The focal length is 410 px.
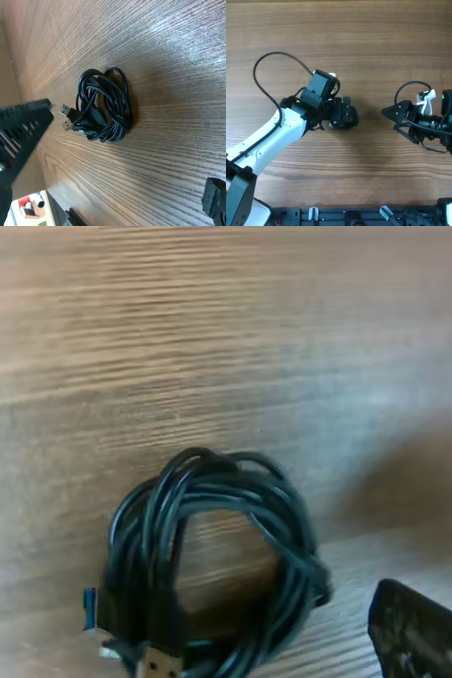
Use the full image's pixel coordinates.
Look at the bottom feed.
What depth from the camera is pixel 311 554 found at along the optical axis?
0.175 meters

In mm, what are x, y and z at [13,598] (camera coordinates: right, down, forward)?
(-78, 54, 141)

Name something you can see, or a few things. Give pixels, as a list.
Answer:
- cables (211, 559)

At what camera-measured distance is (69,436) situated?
148mm

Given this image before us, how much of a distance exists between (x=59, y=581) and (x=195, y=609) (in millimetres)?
56

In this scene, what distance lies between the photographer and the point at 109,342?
0.500 feet

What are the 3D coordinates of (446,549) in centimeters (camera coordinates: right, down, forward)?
(10.8, 4.8, 21.4)

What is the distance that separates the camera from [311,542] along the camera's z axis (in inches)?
7.05

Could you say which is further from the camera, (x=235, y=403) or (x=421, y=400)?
(x=421, y=400)

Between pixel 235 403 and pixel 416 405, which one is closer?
pixel 235 403

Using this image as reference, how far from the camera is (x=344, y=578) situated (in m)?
0.193

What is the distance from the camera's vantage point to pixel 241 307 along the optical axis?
172mm

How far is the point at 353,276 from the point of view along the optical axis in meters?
0.191

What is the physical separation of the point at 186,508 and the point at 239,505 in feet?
0.068

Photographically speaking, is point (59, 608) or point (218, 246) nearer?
point (59, 608)

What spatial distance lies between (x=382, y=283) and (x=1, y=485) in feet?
0.613

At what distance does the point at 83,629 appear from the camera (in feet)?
0.494

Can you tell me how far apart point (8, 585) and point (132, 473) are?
61 millimetres
